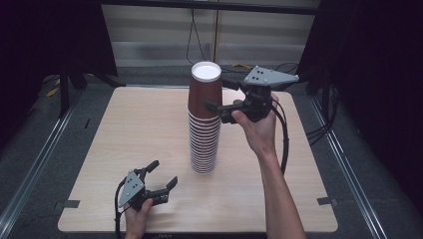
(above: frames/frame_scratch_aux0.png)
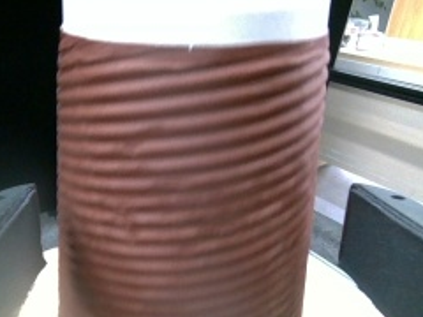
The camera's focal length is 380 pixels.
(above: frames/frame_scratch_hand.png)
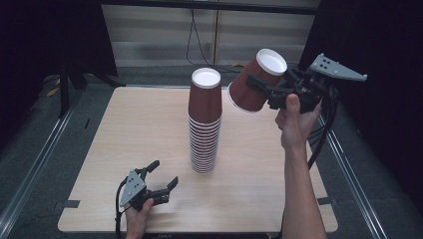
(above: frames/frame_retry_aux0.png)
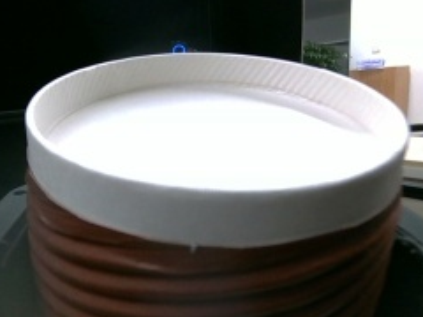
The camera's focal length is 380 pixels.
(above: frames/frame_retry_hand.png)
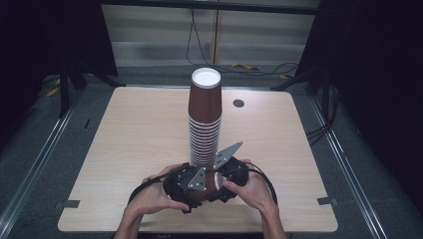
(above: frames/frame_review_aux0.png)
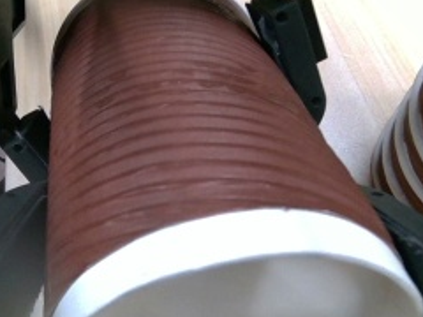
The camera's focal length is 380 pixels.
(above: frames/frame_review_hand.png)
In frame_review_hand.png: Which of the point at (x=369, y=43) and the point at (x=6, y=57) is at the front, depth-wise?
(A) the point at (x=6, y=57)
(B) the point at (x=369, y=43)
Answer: A
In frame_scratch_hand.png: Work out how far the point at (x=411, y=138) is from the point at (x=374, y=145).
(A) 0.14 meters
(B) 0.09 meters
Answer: A
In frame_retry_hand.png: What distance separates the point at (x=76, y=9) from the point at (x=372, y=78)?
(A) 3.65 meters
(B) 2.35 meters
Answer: A
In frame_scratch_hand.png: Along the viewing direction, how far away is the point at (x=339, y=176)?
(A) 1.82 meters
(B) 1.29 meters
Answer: A
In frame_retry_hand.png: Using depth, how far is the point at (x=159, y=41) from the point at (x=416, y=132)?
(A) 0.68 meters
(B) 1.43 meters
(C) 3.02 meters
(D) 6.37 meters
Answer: B
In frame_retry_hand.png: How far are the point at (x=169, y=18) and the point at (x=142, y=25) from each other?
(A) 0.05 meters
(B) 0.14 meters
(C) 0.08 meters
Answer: B
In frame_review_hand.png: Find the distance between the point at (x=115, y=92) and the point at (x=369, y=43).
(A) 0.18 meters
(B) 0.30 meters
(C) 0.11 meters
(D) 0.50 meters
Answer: A
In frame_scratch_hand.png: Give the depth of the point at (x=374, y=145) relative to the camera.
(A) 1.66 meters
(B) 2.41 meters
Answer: A
